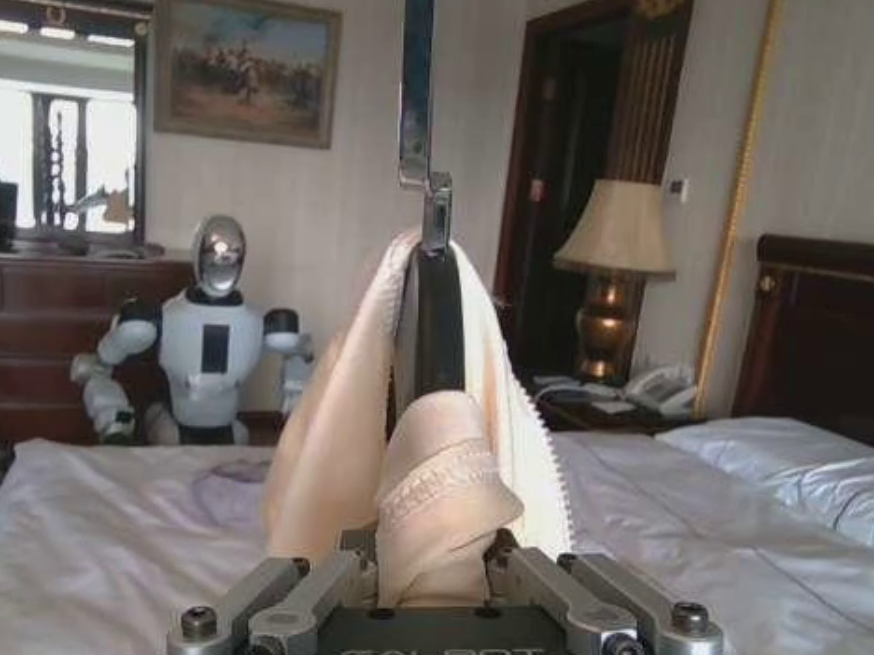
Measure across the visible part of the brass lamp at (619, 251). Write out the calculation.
Physical size ≈ 60.8 cm
Edge pixels: (579, 341), (650, 183)
Size in the image = √((650 − 579)² + (341 − 183)²) = 173 px
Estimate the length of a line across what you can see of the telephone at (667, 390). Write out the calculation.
Physical size ≈ 22.5 cm
Edge pixels: (624, 390), (695, 390)
Size in the image = 695 − 624 = 71 px
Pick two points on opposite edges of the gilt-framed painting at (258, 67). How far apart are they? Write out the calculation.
Physical size ≈ 78.6 cm
Edge pixels: (158, 57), (335, 75)
Size in the image = √((335 − 158)² + (75 − 57)²) = 178 px
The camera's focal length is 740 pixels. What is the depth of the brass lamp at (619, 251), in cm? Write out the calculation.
Distance = focal length × physical size / size in the image = 740 × 60.8 / 173 = 260.1 cm
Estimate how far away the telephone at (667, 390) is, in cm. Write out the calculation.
Distance = focal length × physical size / size in the image = 740 × 22.5 / 71 = 234.5 cm
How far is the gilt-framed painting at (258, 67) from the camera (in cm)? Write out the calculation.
Distance = focal length × physical size / size in the image = 740 × 78.6 / 178 = 326.8 cm
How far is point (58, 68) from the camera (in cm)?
299.7
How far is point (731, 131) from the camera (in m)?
2.460
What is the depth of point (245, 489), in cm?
132.5
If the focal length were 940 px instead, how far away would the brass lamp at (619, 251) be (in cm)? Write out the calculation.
Distance = focal length × physical size / size in the image = 940 × 60.8 / 173 = 330.4 cm
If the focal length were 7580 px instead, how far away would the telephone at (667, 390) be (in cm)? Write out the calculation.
Distance = focal length × physical size / size in the image = 7580 × 22.5 / 71 = 2402.1 cm
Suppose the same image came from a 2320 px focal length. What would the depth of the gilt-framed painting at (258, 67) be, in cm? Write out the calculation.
Distance = focal length × physical size / size in the image = 2320 × 78.6 / 178 = 1024.4 cm
